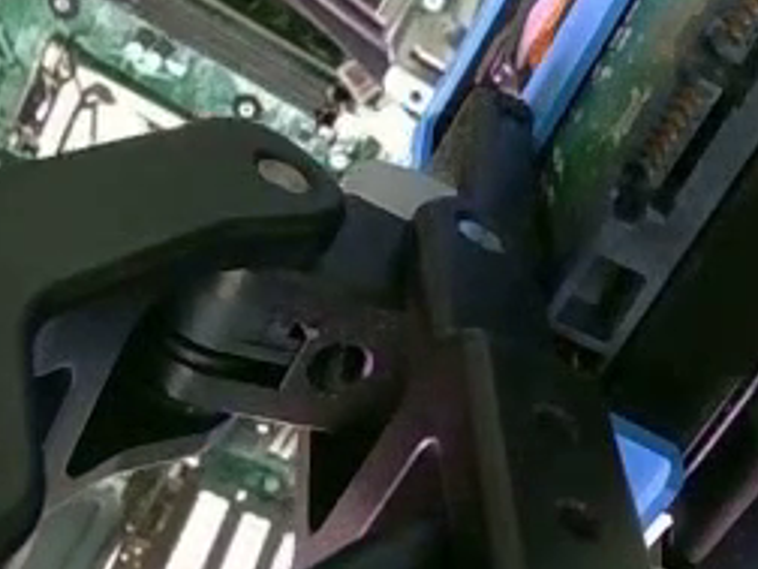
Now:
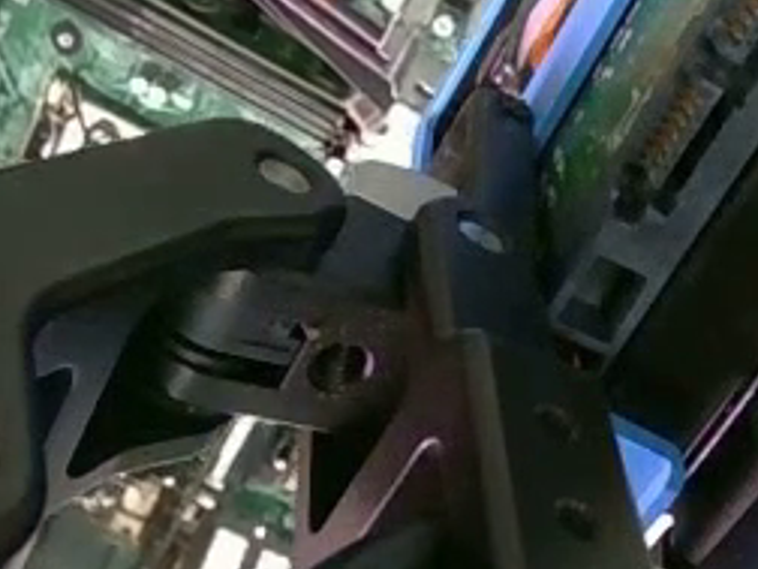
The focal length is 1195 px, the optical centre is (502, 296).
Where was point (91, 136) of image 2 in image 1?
[86, 99]
